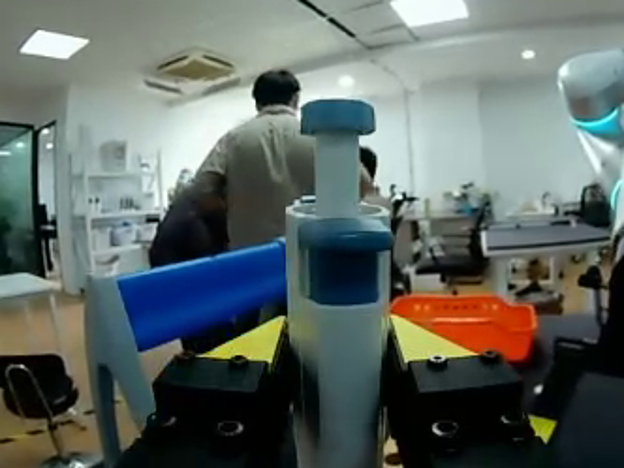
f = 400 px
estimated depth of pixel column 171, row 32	3.17 meters
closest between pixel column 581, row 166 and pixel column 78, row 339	pixel column 78, row 339
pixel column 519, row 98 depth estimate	4.62 meters
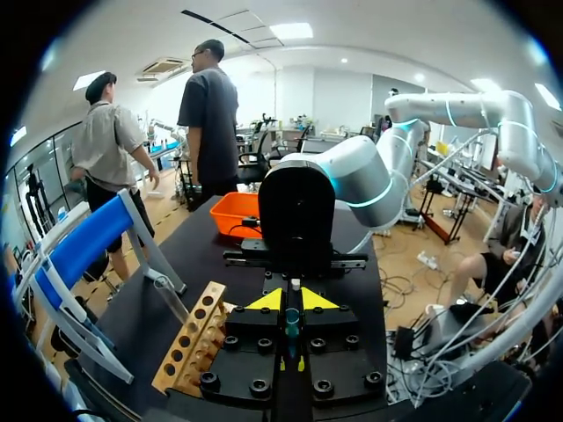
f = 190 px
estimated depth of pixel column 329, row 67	3.52 meters
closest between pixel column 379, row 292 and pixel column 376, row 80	pixel column 379, row 292
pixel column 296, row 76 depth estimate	3.86 meters
